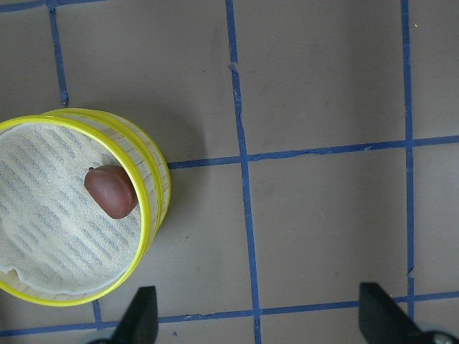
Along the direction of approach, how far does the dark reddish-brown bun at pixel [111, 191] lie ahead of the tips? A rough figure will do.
21 centimetres forward.
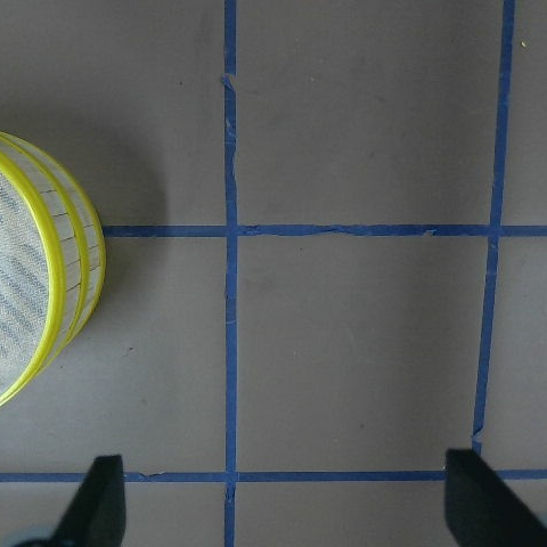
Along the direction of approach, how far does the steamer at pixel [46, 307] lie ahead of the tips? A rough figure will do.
23 centimetres forward.
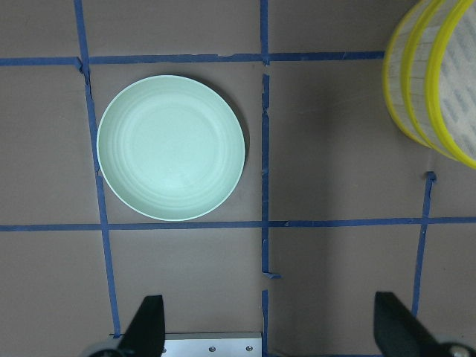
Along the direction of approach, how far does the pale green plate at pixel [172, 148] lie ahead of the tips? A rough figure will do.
34 centimetres forward.
